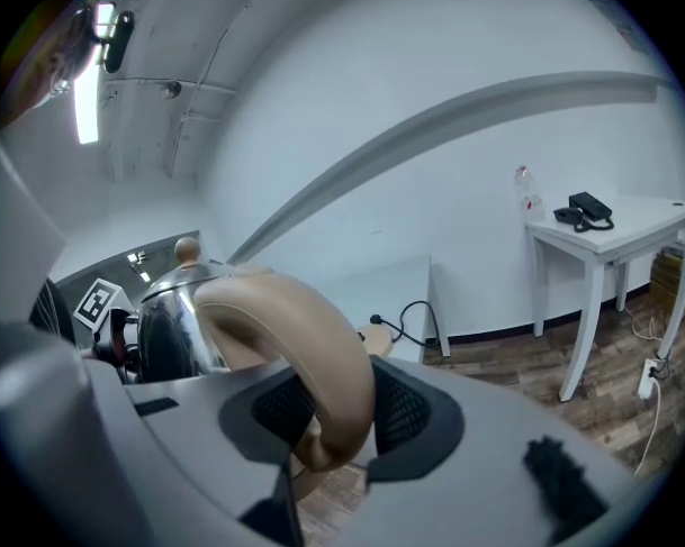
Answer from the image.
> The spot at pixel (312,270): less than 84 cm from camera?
no
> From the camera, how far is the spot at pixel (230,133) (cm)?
Around 127.1 cm.
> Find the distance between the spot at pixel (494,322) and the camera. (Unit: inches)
34.5 in.
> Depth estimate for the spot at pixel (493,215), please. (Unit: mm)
Roughly 705 mm from the viewpoint.
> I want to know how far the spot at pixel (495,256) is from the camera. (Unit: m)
Roughly 0.767 m.
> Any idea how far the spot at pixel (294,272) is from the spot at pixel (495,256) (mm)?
1595 mm or so.
